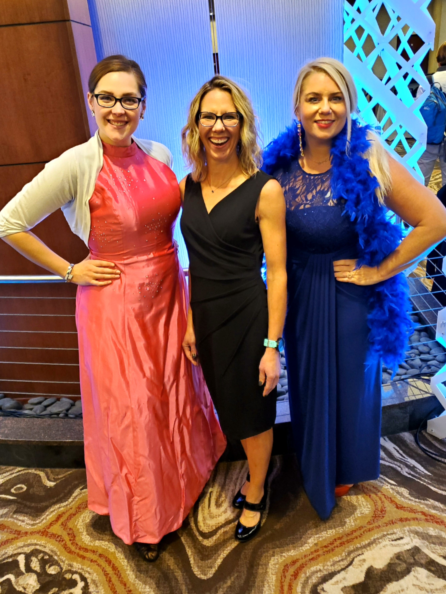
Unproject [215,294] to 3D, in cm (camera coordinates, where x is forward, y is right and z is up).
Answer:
(146, -3, 1)

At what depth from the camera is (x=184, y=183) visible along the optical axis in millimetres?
1536

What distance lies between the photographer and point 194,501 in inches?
69.2

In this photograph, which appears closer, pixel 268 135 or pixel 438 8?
pixel 268 135

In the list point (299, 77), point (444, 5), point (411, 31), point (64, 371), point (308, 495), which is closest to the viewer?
point (299, 77)

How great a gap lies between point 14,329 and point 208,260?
1.68 m

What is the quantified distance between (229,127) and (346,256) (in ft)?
1.95

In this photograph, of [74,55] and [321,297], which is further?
[74,55]

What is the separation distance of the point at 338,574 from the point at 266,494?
421 mm

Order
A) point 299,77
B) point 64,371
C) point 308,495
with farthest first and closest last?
point 64,371, point 308,495, point 299,77

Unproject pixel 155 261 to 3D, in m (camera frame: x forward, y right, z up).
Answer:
(1.55, -0.24, 0.12)

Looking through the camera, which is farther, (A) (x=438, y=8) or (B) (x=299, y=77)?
(A) (x=438, y=8)

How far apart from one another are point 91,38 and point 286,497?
7.51 ft

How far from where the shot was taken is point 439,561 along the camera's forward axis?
1539 mm

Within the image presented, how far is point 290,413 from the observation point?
1825mm

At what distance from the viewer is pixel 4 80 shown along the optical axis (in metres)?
2.03

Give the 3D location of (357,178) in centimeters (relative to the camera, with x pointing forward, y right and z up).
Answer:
(137, 42, 37)

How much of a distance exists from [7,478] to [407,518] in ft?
5.90

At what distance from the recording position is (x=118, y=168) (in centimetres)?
147

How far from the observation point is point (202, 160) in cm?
145

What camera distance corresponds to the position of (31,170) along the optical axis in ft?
7.29

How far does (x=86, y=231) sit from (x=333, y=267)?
33.6 inches

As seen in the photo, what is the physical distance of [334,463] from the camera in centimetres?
171
